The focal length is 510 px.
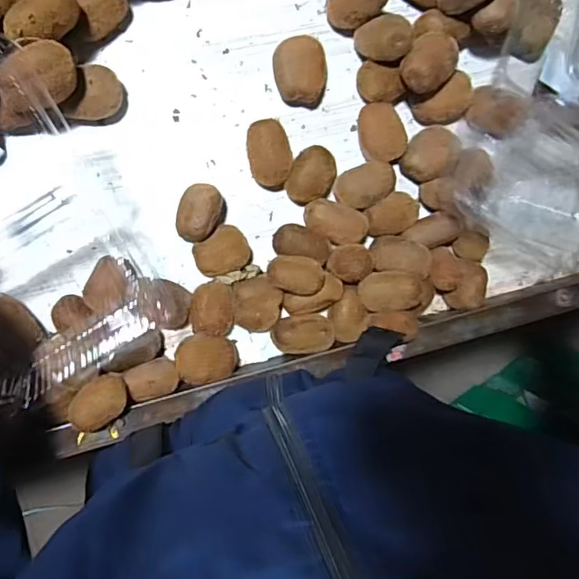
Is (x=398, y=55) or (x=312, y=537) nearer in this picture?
(x=312, y=537)

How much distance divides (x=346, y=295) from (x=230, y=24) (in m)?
0.30

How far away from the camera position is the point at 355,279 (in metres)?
0.51

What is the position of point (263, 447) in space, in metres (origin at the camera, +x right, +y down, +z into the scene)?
(-0.018, 0.088, 0.306)

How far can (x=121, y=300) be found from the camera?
457mm

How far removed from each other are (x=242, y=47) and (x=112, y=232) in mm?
232

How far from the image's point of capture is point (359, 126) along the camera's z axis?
535mm

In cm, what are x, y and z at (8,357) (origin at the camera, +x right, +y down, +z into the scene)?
(-26.9, 6.4, 45.7)

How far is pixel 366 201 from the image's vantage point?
520 millimetres

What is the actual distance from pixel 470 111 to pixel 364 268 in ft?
0.70

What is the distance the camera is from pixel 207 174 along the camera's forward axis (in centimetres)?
50.0

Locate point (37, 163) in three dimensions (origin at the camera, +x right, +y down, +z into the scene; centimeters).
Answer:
(-24.4, -12.3, 44.6)

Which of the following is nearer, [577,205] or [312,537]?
[312,537]

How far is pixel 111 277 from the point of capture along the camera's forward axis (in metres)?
0.46

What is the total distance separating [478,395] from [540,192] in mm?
898

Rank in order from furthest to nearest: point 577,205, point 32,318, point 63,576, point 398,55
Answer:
point 577,205 > point 398,55 > point 32,318 > point 63,576

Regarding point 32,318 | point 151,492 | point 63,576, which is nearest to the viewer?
point 63,576

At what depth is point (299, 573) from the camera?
23.1 cm

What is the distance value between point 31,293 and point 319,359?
0.29m

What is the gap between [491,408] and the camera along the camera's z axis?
1379 millimetres

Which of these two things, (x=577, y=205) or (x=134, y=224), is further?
(x=577, y=205)

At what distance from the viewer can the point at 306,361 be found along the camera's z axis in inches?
20.49
